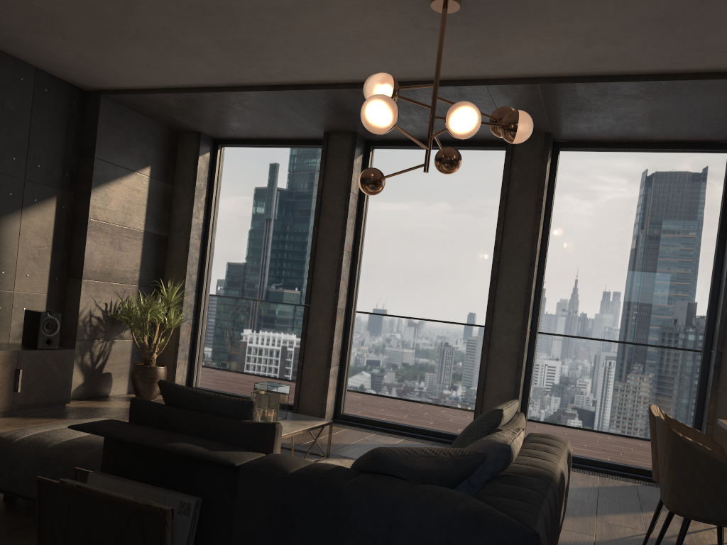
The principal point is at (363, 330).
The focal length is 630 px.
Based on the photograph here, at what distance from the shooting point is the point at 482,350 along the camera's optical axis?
6141mm

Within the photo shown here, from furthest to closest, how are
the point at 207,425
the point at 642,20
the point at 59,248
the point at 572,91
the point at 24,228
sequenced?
1. the point at 59,248
2. the point at 24,228
3. the point at 572,91
4. the point at 642,20
5. the point at 207,425

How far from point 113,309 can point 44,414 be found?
4.96 feet

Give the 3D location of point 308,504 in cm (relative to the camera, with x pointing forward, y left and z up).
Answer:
(225, 20, -63)

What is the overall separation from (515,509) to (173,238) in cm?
599

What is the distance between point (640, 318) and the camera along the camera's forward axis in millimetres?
5667

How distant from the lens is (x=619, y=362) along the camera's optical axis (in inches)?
225

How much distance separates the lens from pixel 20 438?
325 cm

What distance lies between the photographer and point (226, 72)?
523cm

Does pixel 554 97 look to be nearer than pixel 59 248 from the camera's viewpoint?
Yes

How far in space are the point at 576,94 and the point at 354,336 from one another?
10.5 feet

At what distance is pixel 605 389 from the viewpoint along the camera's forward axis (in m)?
5.77

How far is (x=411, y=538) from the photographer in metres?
2.11

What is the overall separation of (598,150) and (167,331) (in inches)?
195

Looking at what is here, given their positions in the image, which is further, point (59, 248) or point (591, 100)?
point (59, 248)

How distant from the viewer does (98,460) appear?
9.96 ft

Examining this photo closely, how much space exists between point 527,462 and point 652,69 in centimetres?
299

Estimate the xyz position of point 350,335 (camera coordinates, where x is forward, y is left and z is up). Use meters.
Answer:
(6.68, 0.14, -0.06)

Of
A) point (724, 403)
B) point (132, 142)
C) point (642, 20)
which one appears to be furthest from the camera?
point (132, 142)

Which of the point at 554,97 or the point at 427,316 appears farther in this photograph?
the point at 427,316

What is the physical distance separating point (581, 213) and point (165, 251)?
4550 mm

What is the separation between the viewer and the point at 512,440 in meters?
2.81

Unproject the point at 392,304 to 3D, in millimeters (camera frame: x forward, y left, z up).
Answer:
(6531, -307, 262)
